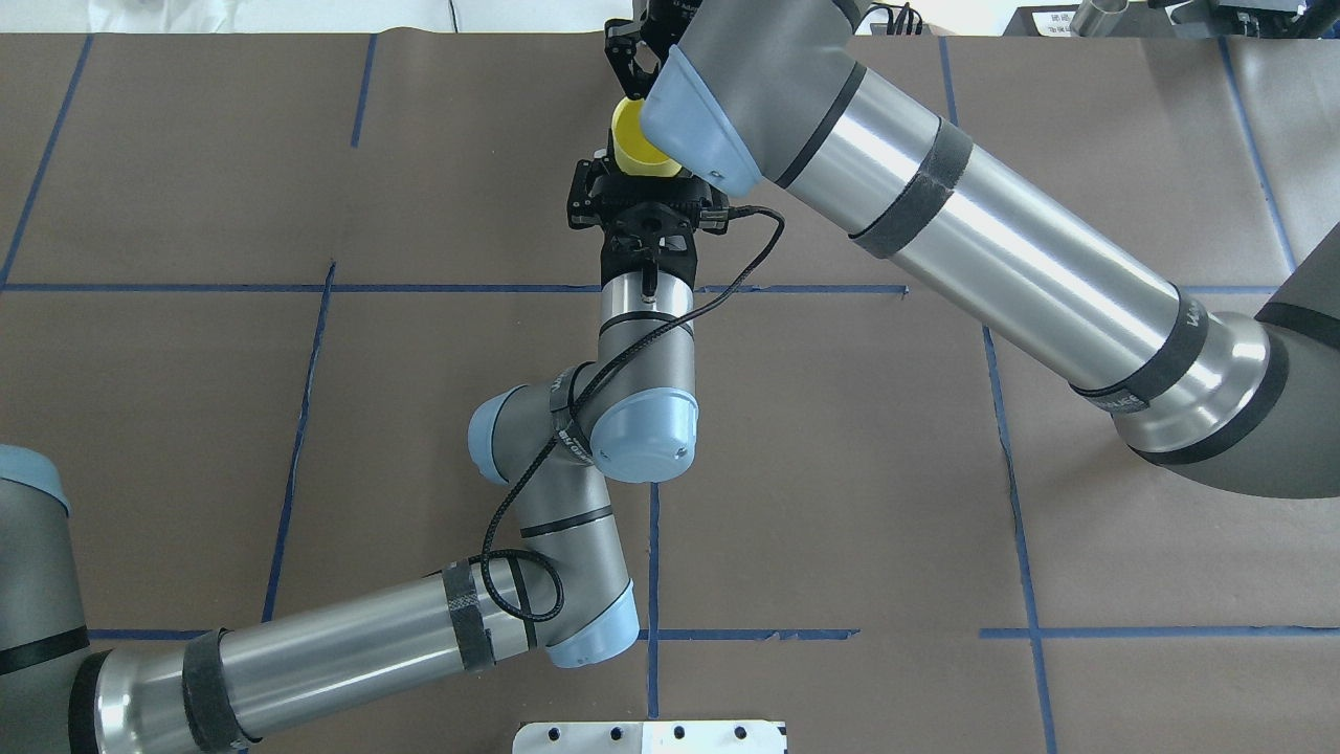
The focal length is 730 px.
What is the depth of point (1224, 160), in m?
0.975
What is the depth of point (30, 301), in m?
0.889
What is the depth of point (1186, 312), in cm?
39.3
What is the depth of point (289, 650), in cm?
49.5
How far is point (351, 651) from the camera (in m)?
0.502
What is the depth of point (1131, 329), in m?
0.388
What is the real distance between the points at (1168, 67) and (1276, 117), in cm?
15.3
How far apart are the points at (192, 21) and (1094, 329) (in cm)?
135.3
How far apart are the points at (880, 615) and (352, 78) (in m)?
0.965
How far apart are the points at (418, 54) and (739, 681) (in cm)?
91.0
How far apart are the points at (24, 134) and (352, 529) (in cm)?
73.4
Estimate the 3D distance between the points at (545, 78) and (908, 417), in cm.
66.6
